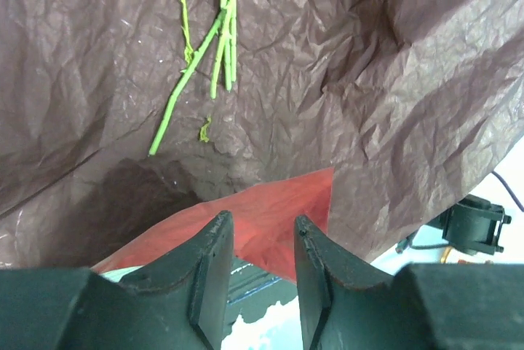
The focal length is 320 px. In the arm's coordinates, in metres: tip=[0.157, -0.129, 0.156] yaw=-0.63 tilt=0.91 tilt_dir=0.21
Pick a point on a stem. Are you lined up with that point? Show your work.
Stem: at (204, 47)
Going straight down, the gripper lands at: (148, 166)
Offset right in the image ≈ 0.050 m
Offset up in the image ≈ 0.094 m
Image right, in the arm's axes = (cos(yaw), sin(yaw)) = (cos(-0.63), sin(-0.63)) = (0.808, -0.589)
Image up, in the arm's axes = (-sin(yaw), cos(yaw)) = (0.589, 0.808)
Move = offset right × image right + offset up × image up = 0.050 × (0.808, -0.589) + 0.094 × (0.589, 0.808) = (0.096, 0.047) m
Goal = tip + move = (0.157, -0.129) + (0.096, 0.047) = (0.253, -0.082) m
Distance to move = √(0.096² + 0.047²) = 0.107 m
Lined up (within 0.02 m)? 0.107 ≥ 0.02, so no
